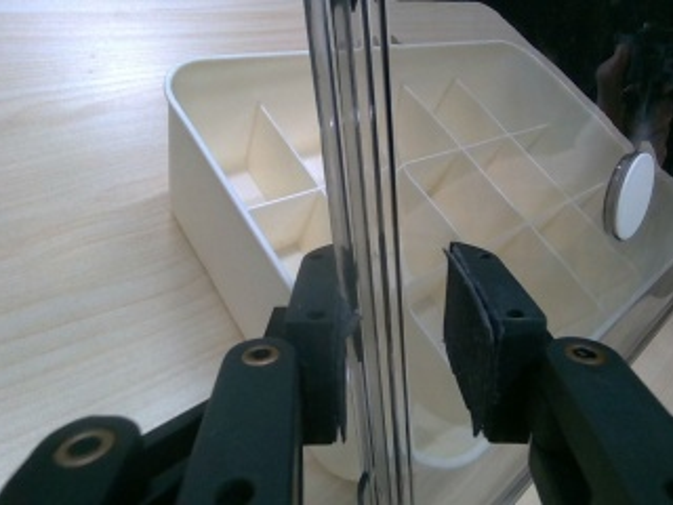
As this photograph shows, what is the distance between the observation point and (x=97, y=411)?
0.185 metres

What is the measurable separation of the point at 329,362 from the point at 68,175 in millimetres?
220

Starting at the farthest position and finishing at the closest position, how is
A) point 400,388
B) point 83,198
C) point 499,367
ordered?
point 83,198 > point 400,388 > point 499,367

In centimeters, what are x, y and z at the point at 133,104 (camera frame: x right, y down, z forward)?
(-12.3, -9.0, 28.2)

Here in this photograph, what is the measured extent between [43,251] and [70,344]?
4.8 cm

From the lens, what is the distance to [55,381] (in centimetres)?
18.6

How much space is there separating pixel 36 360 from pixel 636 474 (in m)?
0.209

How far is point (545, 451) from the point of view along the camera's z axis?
7.0 centimetres

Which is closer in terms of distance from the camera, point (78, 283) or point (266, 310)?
point (266, 310)

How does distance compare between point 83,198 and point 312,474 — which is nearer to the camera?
point 312,474

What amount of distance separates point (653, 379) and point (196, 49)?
40.1 centimetres

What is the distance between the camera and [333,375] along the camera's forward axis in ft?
0.254

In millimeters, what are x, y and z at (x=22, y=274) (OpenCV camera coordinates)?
(-138, 10, 205)

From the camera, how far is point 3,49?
0.272 metres

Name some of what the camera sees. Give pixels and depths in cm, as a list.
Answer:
- box (213, 243): 20.9 cm

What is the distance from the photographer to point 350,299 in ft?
0.303

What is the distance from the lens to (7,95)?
0.254 meters

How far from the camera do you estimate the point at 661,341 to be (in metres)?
0.334
